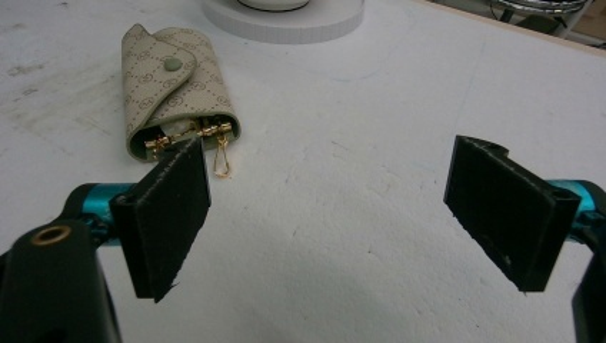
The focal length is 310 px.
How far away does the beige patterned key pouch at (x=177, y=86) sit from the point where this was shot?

17.2 cm.

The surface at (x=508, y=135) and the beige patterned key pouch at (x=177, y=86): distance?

21.7 cm

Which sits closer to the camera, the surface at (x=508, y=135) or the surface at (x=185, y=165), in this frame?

The surface at (x=185, y=165), by the look of it.

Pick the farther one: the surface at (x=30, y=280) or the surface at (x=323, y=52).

The surface at (x=323, y=52), it's more distant.

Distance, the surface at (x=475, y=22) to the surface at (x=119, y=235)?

Around 39.7 cm.

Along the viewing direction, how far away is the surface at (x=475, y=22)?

The camera is 33.8 cm from the surface at (x=475, y=22).

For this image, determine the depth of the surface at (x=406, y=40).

I'd say 29.6 cm.

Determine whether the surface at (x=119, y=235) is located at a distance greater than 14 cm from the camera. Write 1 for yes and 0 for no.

0

